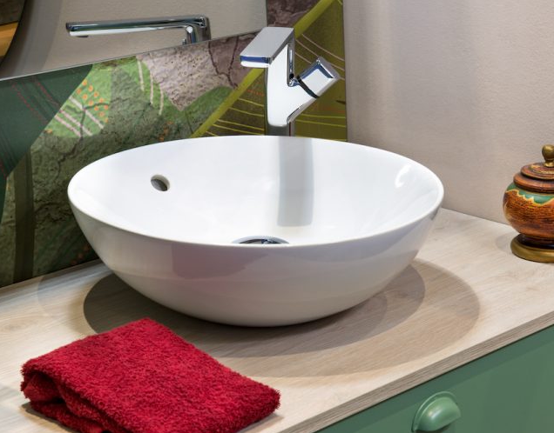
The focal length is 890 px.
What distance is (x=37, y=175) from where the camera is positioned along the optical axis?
1.35 metres

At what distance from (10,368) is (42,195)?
0.34m

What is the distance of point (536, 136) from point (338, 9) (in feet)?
1.55

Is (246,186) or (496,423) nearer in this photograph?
(496,423)

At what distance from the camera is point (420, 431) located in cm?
109

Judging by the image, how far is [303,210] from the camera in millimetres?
1423

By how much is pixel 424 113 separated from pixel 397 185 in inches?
11.2

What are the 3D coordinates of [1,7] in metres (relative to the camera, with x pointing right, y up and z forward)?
(-0.39, 0.30, 1.27)

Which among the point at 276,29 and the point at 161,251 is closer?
the point at 161,251

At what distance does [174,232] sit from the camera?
1.36 meters

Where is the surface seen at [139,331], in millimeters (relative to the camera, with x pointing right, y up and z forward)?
(-166, -139, 1071)

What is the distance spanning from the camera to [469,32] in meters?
1.44

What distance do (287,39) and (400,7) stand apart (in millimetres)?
315

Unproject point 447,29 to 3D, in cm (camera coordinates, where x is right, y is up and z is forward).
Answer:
(28, 31, 148)

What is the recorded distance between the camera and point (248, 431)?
37.4 inches

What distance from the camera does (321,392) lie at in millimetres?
1016

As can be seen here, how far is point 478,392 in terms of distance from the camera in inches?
45.1

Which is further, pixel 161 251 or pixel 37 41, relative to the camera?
pixel 37 41

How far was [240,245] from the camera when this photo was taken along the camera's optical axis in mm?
1014

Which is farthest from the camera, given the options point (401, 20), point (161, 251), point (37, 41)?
point (401, 20)

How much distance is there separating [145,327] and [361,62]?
79 centimetres

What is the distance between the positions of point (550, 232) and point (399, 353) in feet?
1.17

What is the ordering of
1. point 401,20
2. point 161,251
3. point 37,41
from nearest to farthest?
point 161,251 → point 37,41 → point 401,20
